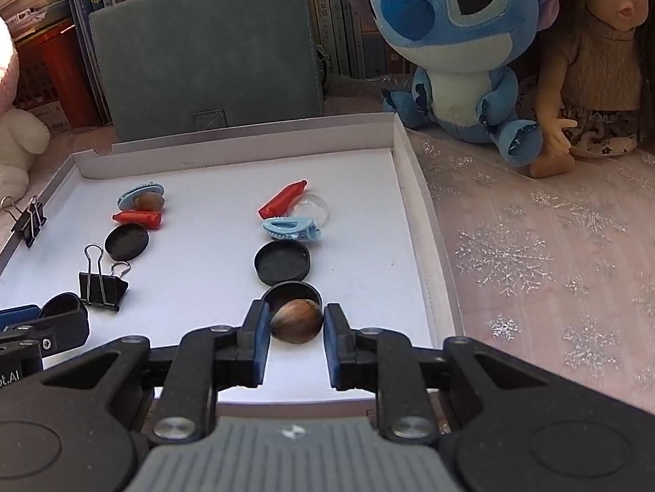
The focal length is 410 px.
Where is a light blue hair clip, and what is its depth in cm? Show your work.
Pixel: (283, 228)
Edge pixels: (263, 229), (319, 229)
Size in pixels = 319 − 263 = 56 px
Physical size ≈ 3.6 cm
Distance = focal length × physical size / size in pixels = 410 × 3.6 / 56 = 26.4 cm
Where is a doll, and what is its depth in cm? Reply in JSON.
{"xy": [607, 48], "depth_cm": 24.7}
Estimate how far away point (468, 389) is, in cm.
6.8
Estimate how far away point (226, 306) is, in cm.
23.2
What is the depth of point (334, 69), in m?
0.430
